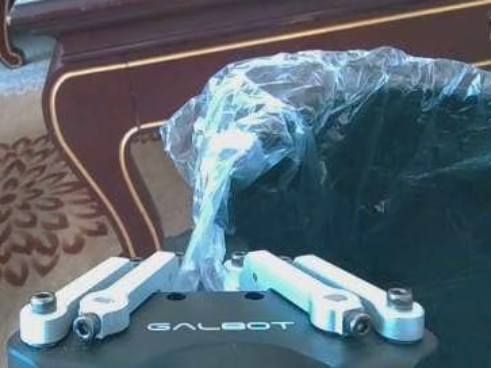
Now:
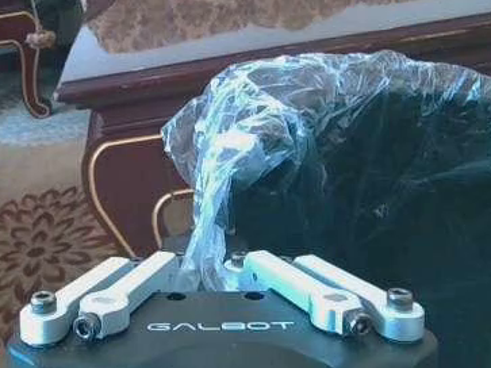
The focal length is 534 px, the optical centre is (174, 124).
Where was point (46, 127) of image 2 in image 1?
[19, 77]
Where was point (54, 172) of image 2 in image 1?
[27, 121]
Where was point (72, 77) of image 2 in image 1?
[27, 0]
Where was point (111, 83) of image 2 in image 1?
[69, 5]
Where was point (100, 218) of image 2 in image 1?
[64, 154]
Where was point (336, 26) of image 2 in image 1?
out of view
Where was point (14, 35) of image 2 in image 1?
out of view
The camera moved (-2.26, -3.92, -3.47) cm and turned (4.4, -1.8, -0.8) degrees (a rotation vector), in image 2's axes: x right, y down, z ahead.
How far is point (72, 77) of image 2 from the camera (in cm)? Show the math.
Match in image 1: (27, 0)
Lens distortion: small
Without the rotation = (27, 0) rotated by (-4.4, 1.8, 0.8) degrees = (48, 41)
Parallax in y = 41 − 77 = -36 px
Pixels from centre = 41 − 124 = -83 px
Depth = (focal length × move down − pixels from centre × move ahead) ÷ parallax = (534 × (-3.92) − (-83) × (-3.47)) ÷ (-36) = (-2093.28 − 288.01) ÷ (-36) = -2381.29 ÷ (-36) = 66.1 cm
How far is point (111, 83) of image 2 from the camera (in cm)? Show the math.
Match in image 1: (69, 5)
Lens distortion: small
Without the rotation = (69, 5) rotated by (-4.4, 1.8, 0.8) degrees = (89, 47)
Parallax in y = 47 − 83 = -36 px
Pixels from centre = 47 − 124 = -77 px
Depth = (focal length × move down − pixels from centre × move ahead) ÷ parallax = (534 × (-3.92) − (-77) × (-3.47)) ÷ (-36) = (-2093.28 − 267.19) ÷ (-36) = -2360.47 ÷ (-36) = 65.6 cm
